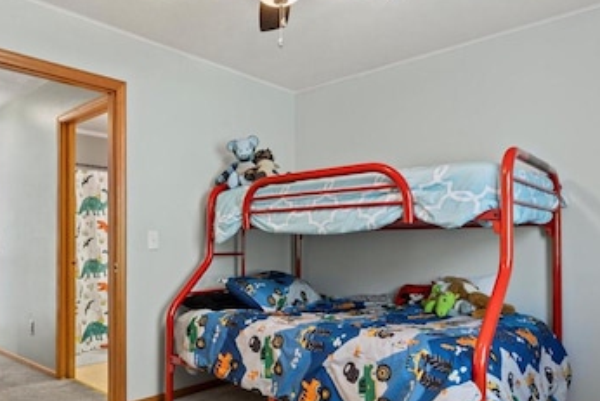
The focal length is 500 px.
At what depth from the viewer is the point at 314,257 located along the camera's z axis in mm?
4081

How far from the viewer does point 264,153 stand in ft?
11.8

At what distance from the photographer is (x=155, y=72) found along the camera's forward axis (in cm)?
333

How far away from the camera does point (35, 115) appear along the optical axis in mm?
4170

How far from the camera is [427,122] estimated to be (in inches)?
141

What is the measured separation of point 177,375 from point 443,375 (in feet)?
6.66

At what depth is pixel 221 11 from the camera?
2900 mm

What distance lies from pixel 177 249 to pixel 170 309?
0.46m

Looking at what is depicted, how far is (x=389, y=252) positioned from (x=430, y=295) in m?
0.66

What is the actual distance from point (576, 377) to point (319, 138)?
2442 mm

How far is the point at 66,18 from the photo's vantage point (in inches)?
114

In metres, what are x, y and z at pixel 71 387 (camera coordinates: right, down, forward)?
(-1.68, 1.37, 3.42)

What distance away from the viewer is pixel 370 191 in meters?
2.61

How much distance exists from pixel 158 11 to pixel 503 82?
209 cm

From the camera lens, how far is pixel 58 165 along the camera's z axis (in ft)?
12.8

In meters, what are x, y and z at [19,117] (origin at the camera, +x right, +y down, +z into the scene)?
(-2.45, -0.71, 4.32)

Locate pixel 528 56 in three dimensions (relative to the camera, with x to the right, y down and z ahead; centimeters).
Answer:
(133, -82, 321)

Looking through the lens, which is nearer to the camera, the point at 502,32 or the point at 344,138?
the point at 502,32

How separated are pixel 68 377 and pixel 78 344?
2.59ft

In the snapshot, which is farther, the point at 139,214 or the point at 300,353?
the point at 139,214

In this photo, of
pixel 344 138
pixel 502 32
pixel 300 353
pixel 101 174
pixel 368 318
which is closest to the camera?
pixel 300 353

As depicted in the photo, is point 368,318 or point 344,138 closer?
point 368,318

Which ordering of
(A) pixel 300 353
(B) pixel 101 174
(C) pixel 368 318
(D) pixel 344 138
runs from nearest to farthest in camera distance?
(A) pixel 300 353 → (C) pixel 368 318 → (D) pixel 344 138 → (B) pixel 101 174
